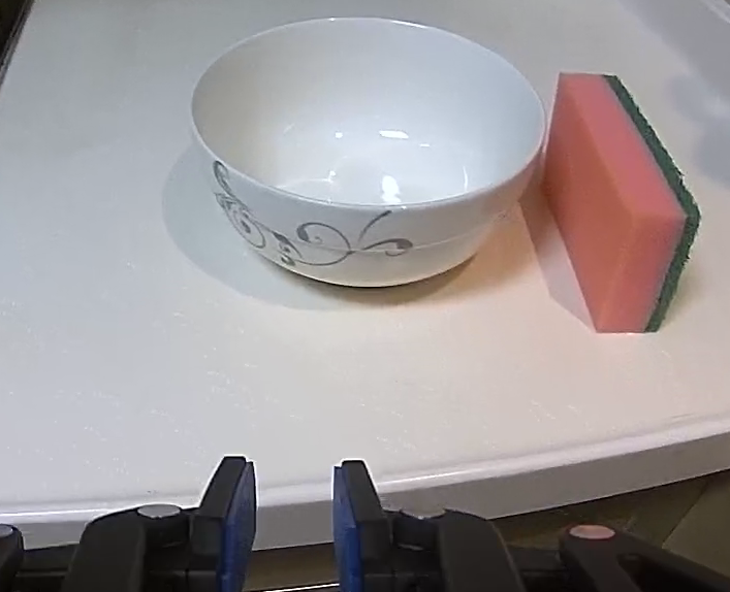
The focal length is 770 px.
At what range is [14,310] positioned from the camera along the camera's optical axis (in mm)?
325

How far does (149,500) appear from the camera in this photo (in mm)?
267

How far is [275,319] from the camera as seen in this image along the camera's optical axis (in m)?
0.330

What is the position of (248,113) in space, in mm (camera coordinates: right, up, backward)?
(-57, 91, -374)

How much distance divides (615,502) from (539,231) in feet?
0.452

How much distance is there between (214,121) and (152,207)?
0.208ft

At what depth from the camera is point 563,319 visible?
339mm

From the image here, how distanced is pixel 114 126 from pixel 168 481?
242 mm

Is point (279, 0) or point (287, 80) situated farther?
point (279, 0)

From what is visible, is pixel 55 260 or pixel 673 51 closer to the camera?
pixel 55 260

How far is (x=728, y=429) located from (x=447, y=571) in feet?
0.849

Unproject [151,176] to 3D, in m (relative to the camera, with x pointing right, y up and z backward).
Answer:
(-0.114, 0.064, -0.397)

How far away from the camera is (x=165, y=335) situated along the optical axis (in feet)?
1.050

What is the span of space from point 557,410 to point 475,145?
139 millimetres

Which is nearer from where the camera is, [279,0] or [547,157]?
[547,157]

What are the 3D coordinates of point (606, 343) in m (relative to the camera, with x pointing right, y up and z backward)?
(0.107, -0.021, -0.330)

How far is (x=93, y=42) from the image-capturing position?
501 mm

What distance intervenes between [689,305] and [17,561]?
0.333m

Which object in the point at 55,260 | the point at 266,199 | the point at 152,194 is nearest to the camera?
the point at 266,199

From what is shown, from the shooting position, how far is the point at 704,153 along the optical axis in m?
0.441

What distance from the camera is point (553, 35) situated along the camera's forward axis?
53.5 centimetres

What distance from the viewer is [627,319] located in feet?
1.077

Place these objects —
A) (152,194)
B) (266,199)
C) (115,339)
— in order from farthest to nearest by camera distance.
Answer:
(152,194)
(115,339)
(266,199)
